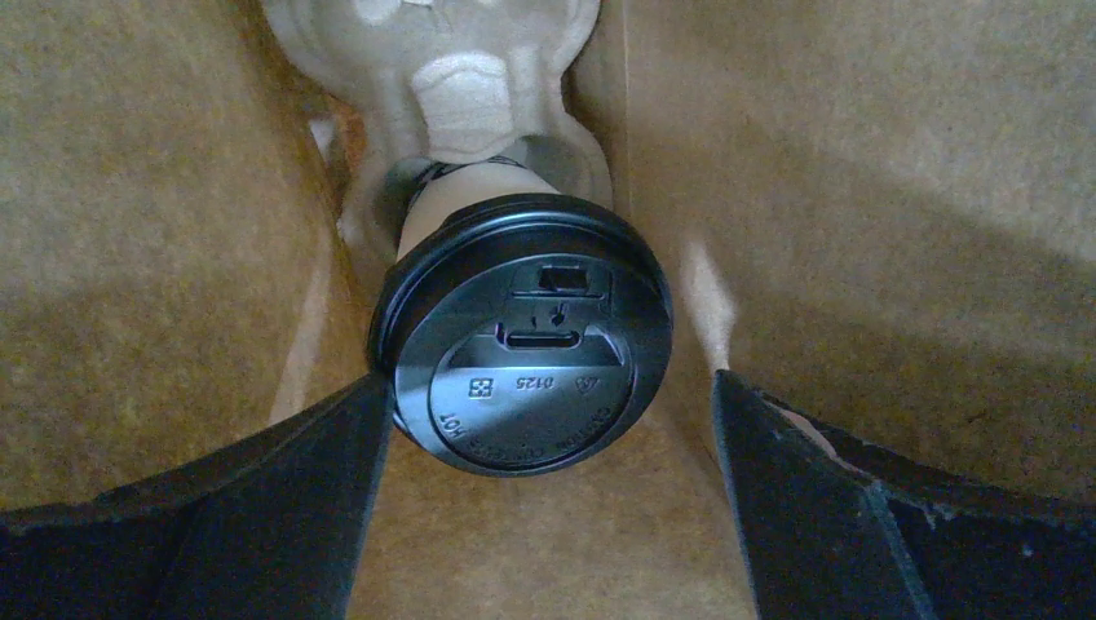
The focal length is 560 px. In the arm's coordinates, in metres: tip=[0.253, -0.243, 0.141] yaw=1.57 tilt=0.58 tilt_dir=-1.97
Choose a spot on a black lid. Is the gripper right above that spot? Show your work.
Black lid: at (522, 317)
Where the gripper would land: (549, 381)
Error right in the picture ~ -0.006 m
Error up in the picture ~ 0.020 m
Picture right, in the arm's axes = (cos(yaw), sin(yaw)) = (cos(1.57), sin(1.57)) = (0.001, 1.000)
Picture up, in the arm's axes = (-sin(yaw), cos(yaw)) = (-1.000, 0.001)
Move = error right * picture right + error up * picture up = -0.006 * (0.001, 1.000) + 0.020 * (-1.000, 0.001) = (-0.020, -0.006) m
Target = tip + move = (0.253, -0.243) + (-0.020, -0.006) = (0.233, -0.249) m
Distance to move = sqrt((-0.020)**2 + (-0.006)**2) = 0.021 m
Lined up (within 0.02 m)? 0.021 >= 0.02, so no
